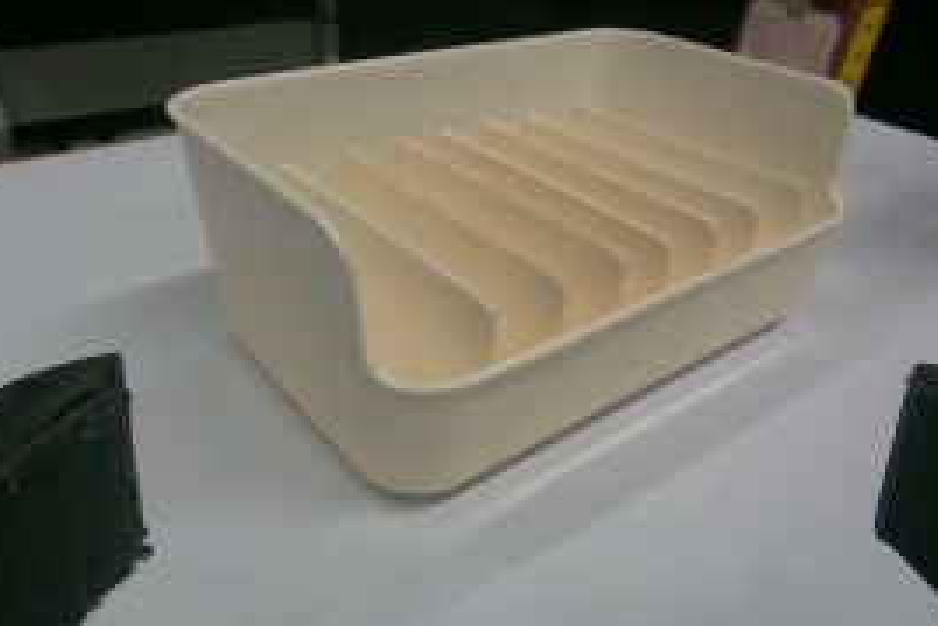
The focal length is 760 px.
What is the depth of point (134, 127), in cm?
181.0
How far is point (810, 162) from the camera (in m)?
0.30
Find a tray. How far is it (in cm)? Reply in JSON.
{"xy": [274, 257], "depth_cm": 21.9}
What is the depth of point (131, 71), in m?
1.60
